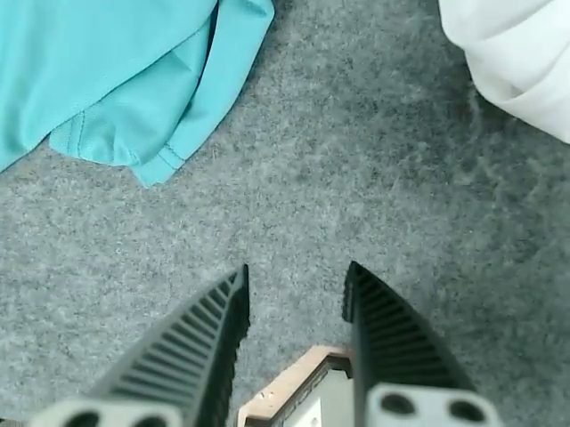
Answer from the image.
Could you estimate how far the point at x=534, y=382 is from the camera? Reply in plain English.

It's about 229mm away.

I need to know which is nearer the camera, the point at x=185, y=407 or the point at x=205, y=259. Reply in plain English.

The point at x=185, y=407 is closest.

Any idea how far the point at x=205, y=259 is from the point at x=185, y=407? Reply in plain English.

Best guess: 149mm.

Work out which of the point at x=339, y=116 and the point at x=196, y=324 is closer to the camera. Reply in plain English.

The point at x=196, y=324, by the look of it.

For this image, determine the depth of the point at x=119, y=218. Reply in plain English.

It's 220mm away.

What's the z-distance of the point at x=35, y=189 from the camera? Reply in plain English.

Roughly 219mm from the viewpoint.

What is the true 3D distance from the point at x=119, y=218 to the point at x=196, y=324? Reply in plain English.

It's about 141mm.

